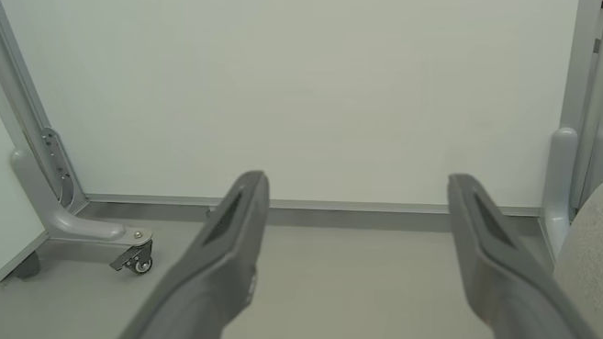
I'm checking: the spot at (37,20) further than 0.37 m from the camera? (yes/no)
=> Yes.
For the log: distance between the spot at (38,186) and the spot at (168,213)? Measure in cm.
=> Roughly 25.2 cm in a straight line.
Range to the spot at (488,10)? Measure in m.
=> It's roughly 0.594 m from the lens.
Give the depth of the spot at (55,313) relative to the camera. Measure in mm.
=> 791 mm, roughly.
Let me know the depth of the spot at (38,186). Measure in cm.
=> About 81.0 cm from the camera.
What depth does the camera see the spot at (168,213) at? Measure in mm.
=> It's 983 mm away.
